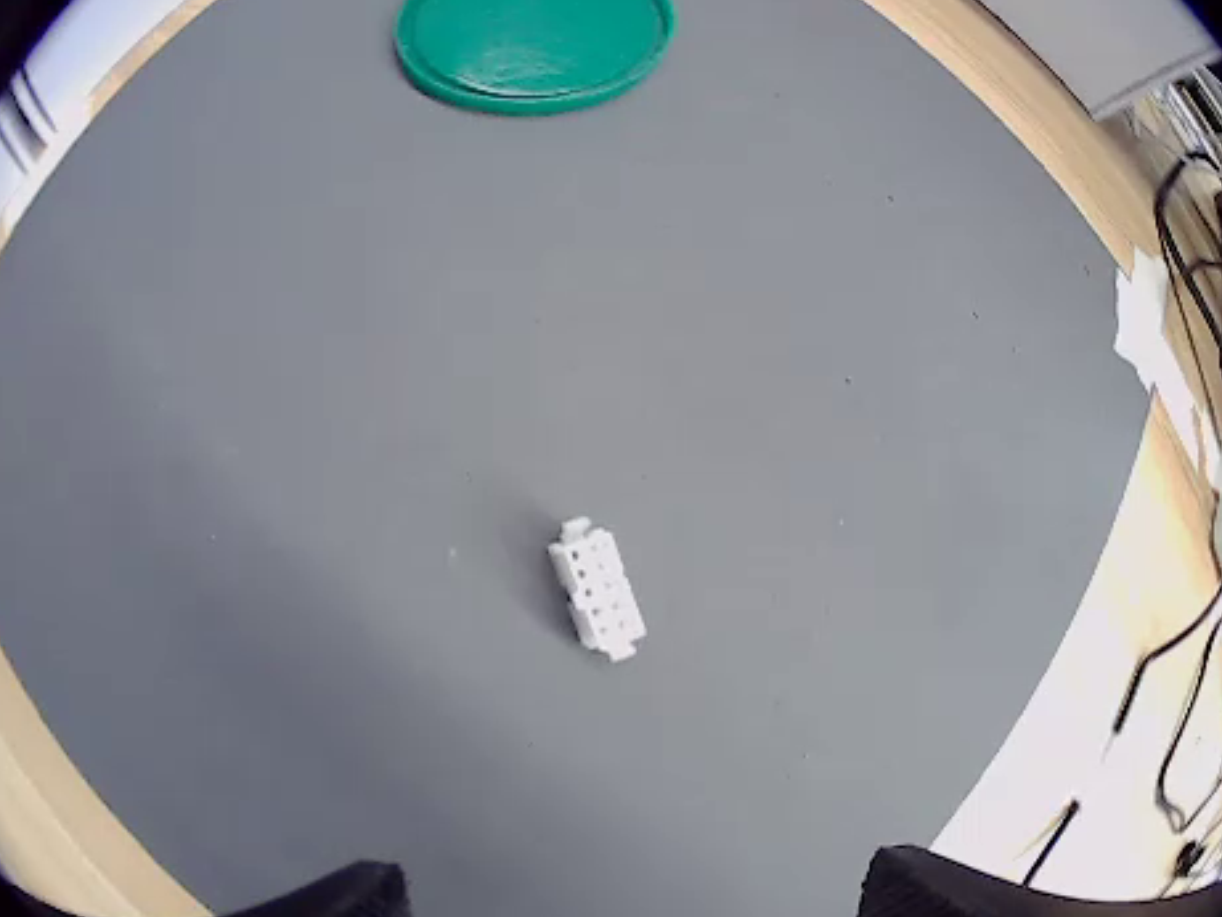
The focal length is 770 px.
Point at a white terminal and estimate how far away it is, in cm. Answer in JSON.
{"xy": [587, 555], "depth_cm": 15.3}
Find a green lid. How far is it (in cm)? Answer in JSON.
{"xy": [518, 30], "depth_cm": 17.8}
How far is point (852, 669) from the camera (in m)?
0.183
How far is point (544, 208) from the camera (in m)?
0.178
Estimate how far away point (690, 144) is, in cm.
18.8
